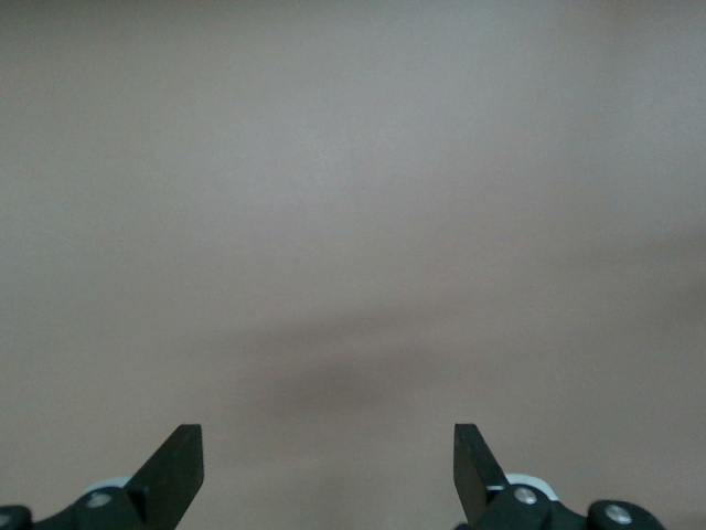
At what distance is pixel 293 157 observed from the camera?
1.826ft

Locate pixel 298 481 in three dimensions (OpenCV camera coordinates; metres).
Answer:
(-0.083, 0.302, 0.606)

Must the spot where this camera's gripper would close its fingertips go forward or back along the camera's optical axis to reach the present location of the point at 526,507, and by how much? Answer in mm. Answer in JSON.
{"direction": "back", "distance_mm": 65}

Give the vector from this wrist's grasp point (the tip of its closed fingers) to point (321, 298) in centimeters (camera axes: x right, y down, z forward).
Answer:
(-3.7, -2.3, 41.5)

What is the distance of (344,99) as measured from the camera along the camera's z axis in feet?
1.810

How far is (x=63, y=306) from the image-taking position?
56.3 cm

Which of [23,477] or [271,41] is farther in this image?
[23,477]

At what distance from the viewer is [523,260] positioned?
58.7 cm

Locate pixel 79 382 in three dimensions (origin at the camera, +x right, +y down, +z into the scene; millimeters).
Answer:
(-375, 153, 575)

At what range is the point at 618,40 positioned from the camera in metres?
0.560

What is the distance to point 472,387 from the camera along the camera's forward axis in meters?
0.603

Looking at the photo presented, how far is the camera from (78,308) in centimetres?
56.5

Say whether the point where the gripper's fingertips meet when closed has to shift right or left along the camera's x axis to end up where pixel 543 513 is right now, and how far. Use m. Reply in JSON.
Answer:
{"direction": "right", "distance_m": 0.053}

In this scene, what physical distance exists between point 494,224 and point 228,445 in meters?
0.478

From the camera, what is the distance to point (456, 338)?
0.594 metres

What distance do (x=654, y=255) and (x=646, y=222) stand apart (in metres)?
0.049

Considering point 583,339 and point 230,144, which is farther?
point 583,339

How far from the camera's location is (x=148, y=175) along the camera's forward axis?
0.550m

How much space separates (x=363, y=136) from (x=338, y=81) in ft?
0.252

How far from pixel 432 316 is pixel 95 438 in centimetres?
49.6

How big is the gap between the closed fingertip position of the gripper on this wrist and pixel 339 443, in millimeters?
475

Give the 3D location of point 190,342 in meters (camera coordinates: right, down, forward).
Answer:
(-0.225, 0.099, 0.577)

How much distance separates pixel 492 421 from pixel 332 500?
0.842 feet

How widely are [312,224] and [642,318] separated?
1.593 ft
